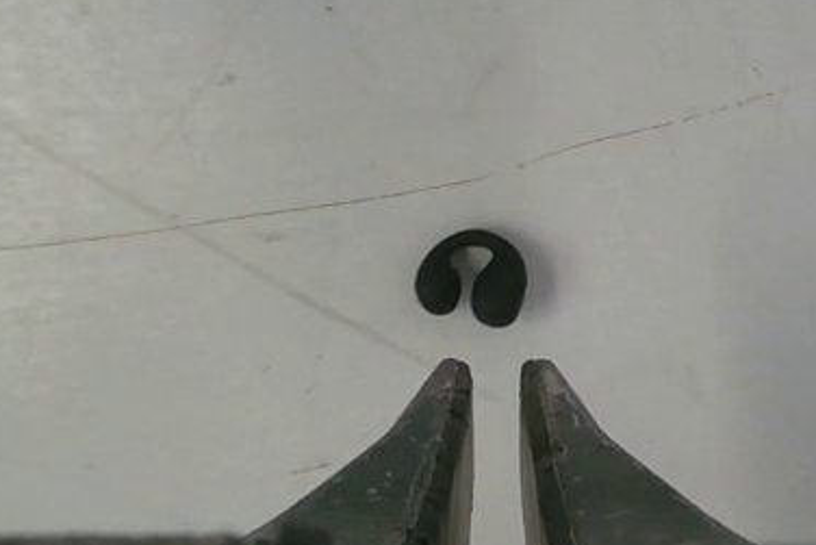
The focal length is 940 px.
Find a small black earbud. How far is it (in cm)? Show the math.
Location: (498, 292)
Edge pixels: (421, 263), (524, 286)
Apparent span = sqrt((524 - 421)^2 + (286 - 263)^2) = 106 px
Real span: about 2.6 cm
Distance from the camera = focal length * real span / apparent span = 940 * 2.6 / 106 = 23.1 cm
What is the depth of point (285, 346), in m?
0.24
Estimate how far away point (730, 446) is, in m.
0.24
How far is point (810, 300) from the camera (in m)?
0.23
